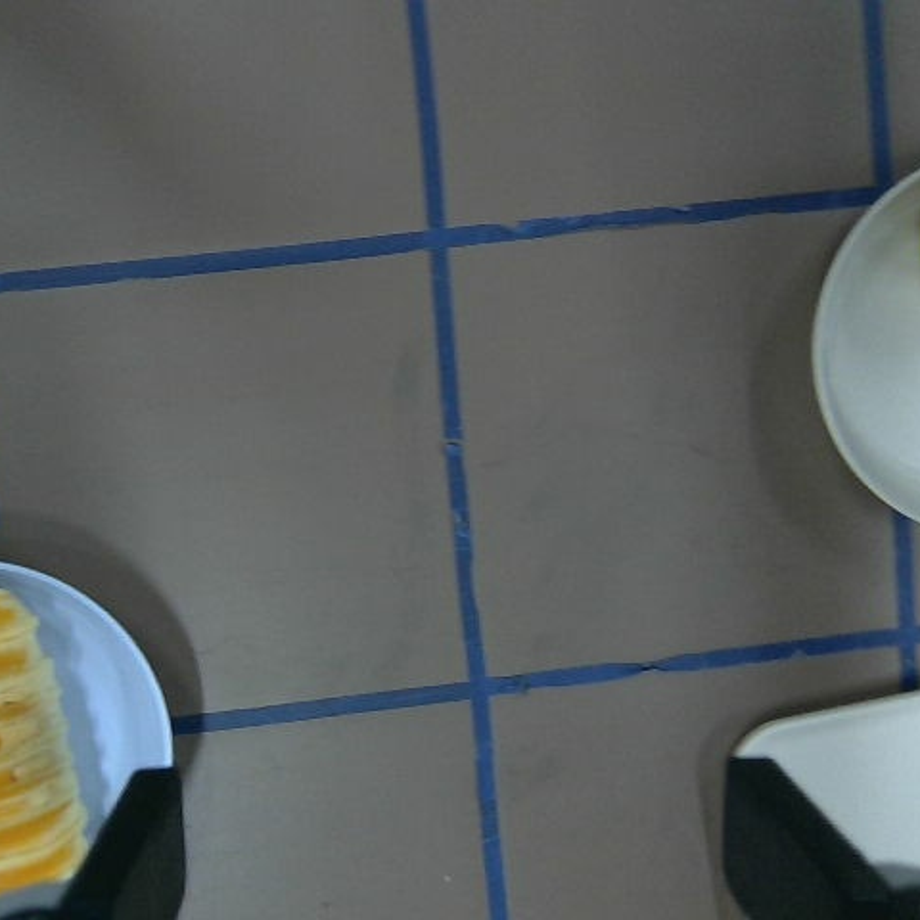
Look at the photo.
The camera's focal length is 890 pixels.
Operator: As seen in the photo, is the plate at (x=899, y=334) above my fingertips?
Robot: yes
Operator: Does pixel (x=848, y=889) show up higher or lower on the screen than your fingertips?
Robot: lower
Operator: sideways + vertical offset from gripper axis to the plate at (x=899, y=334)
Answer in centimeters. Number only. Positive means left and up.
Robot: (-25.8, 8.9)
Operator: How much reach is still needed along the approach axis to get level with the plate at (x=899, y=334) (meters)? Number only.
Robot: 0.318
